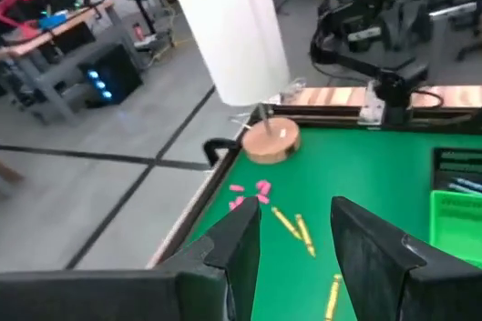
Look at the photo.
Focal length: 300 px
Q1. Relative to the gripper's current aim, how far over and up or down is the yellow-orange crayon at x=334, y=288 (inches)? Reply in plain English.
A1. I'd say 3.7 in right and 11.3 in down.

Q2. Give the along-axis distance from the fingertip plane to the yellow-orange crayon at x=334, y=288. (in inches) Reply in plain English.
A2. Approximately 10.4 in.

